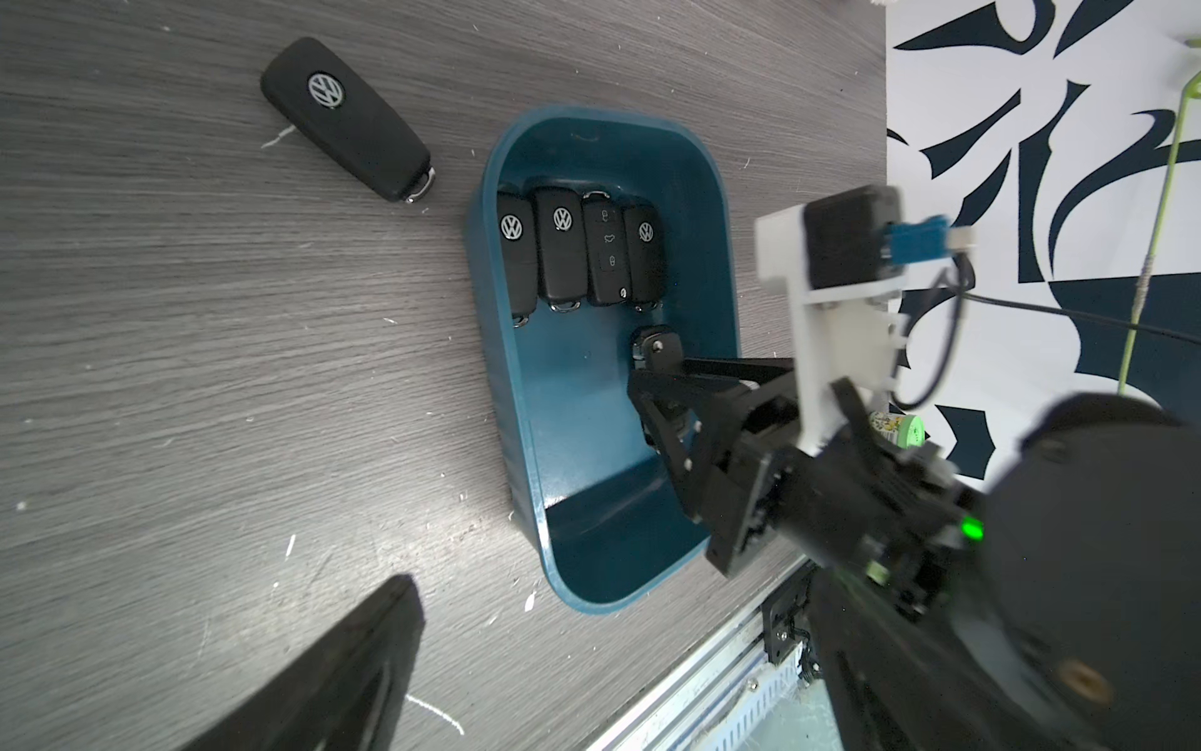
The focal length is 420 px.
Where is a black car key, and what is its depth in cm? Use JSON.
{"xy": [314, 89], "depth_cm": 17.9}
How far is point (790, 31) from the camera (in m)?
0.429
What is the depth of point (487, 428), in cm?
24.8
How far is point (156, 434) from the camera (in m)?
0.166
